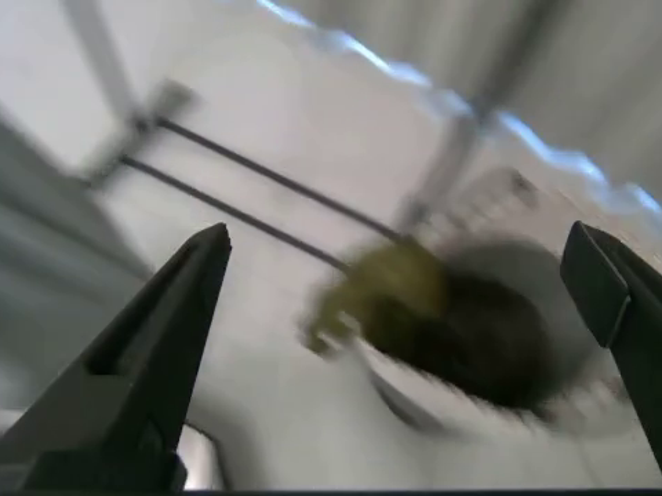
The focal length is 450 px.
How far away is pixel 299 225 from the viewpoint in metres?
1.112

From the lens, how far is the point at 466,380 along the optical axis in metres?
0.923

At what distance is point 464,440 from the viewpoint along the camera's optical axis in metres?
0.944

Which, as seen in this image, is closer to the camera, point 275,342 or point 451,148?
point 275,342

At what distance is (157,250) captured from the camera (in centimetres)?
104.3

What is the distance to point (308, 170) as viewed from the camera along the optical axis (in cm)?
118.5

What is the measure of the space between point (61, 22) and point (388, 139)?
97.7 cm

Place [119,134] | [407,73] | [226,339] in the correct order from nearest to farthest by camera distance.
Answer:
[226,339]
[119,134]
[407,73]

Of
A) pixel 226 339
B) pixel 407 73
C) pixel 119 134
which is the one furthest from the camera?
pixel 407 73

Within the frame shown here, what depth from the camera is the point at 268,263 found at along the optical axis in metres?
1.061

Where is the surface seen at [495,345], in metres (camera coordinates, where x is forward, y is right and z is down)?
(0.968, 0.368, 0.217)

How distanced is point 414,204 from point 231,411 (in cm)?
66.8

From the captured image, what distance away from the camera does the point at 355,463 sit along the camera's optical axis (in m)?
0.903

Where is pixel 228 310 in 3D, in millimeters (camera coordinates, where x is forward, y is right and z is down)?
(1003, -225, 139)

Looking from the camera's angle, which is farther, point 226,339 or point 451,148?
point 451,148

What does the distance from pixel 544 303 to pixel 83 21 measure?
142.5 cm

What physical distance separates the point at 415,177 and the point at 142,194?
0.701m

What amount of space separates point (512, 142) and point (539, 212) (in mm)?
663

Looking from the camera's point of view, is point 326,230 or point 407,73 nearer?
point 326,230

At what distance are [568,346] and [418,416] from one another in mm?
336

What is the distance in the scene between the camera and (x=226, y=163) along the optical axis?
116.1 cm

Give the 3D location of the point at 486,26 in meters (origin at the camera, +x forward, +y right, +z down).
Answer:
(1.118, 0.402, -0.574)

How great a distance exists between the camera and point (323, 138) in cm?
123.7
